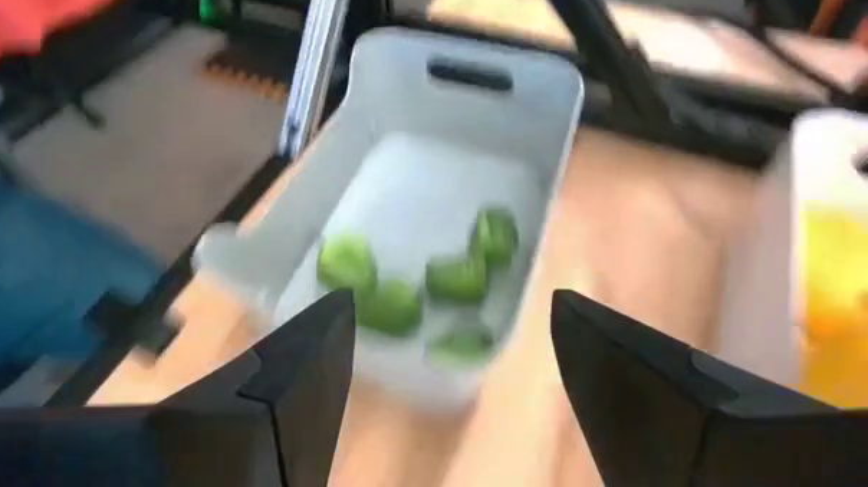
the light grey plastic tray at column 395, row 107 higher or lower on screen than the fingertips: higher
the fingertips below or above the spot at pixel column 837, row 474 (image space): above
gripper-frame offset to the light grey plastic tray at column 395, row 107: 2.1 centimeters to the left / 2.4 centimeters up / 22.2 centimeters forward
